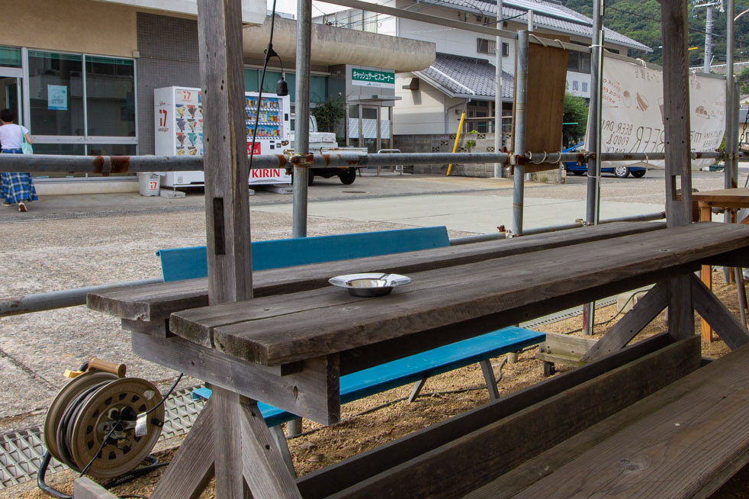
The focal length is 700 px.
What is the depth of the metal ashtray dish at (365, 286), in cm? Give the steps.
Edge pixels: (328, 280), (411, 280)
True size ≈ 20.3 cm
Size in pixels = 411 - 328 = 83 px
Distance = focal length * true size / size in pixels = 700 * 20.3 / 83 = 171.2 cm
